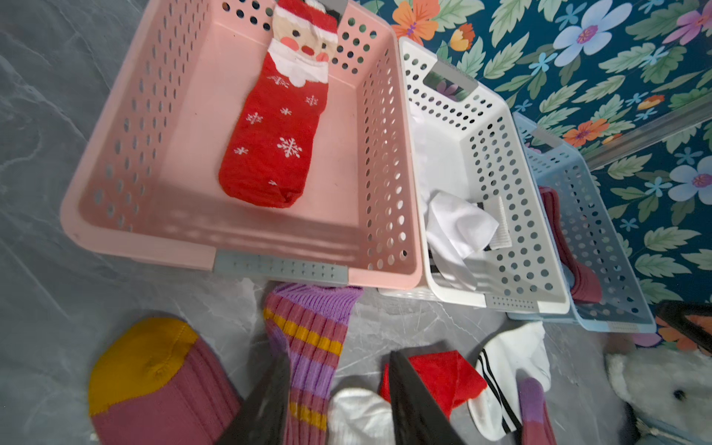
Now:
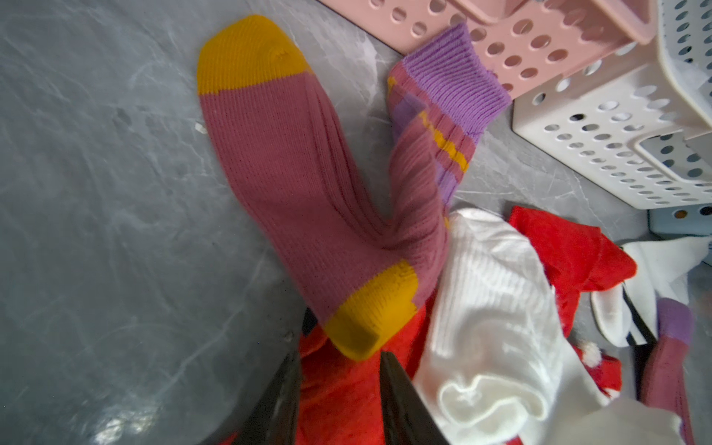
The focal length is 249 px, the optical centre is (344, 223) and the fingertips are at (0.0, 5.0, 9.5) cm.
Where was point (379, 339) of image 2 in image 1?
out of view
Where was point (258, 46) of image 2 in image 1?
[140, 365]
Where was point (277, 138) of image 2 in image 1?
[162, 426]
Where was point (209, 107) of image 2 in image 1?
[101, 423]
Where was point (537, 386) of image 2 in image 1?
out of view
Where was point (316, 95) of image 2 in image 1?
[196, 372]
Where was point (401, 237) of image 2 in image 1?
out of view
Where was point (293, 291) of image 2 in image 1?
out of view
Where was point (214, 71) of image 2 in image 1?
[103, 391]
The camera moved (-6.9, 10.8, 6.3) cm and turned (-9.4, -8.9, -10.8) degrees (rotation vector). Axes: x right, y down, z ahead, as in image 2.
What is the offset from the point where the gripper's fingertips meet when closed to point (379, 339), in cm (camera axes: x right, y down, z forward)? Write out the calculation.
In image 1: out of view, so can't triangulate
Depth by eye ≈ 9.4 cm
Right of the camera ≈ 1.3 cm
Down from the camera ≈ 4.1 cm
From the fingertips = (right, down, depth) - fingertips = (1.3, 4.1, 9.4) - (0.0, 5.0, 9.5) = (1.3, -0.9, -0.1) cm
If I closed now, would that point be between the fingertips? yes
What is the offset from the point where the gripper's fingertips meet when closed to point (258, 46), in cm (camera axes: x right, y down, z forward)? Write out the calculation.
In image 1: (140, 365)
Lens distortion: small, but non-square pixels can throw off triangulation
Depth by eye ≈ 11.5 cm
Right of the camera ≈ -4.0 cm
Down from the camera ≈ -7.7 cm
From the fingertips = (right, down, depth) - fingertips = (-4.0, -7.7, 11.5) - (0.0, 5.0, 9.5) = (-4.0, -12.7, 2.0) cm
If I closed now, would that point be between the fingertips? no
